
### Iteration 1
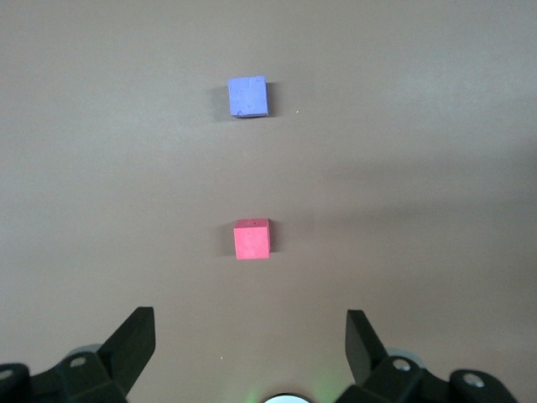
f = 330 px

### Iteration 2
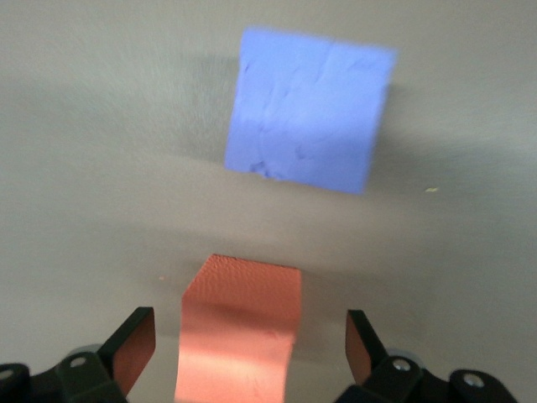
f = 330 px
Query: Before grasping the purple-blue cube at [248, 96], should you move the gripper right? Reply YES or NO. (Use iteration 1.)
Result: NO.
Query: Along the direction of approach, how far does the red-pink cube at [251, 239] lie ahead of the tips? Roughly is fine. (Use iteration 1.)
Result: Moving straight along its axis, the tool tip reaches the level of the red-pink cube at [251, 239] after 0.42 m.
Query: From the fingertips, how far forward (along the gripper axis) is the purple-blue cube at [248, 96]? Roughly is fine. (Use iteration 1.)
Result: Along where the gripper points, the separation between its tips and the purple-blue cube at [248, 96] is 0.39 m.
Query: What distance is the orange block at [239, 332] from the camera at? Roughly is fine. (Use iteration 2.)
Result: From the lens, the orange block at [239, 332] is about 0.16 m away.
